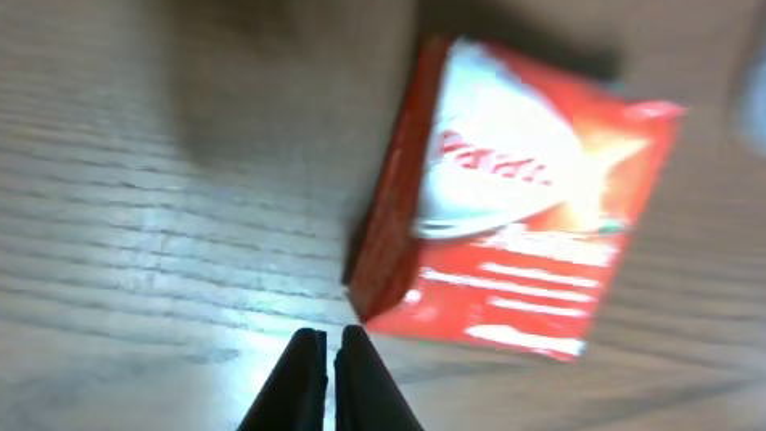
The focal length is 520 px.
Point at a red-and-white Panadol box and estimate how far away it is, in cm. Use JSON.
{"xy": [528, 153], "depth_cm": 13.8}
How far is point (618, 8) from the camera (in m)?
0.174
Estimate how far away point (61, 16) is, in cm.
14.9
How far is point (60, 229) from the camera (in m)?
0.163
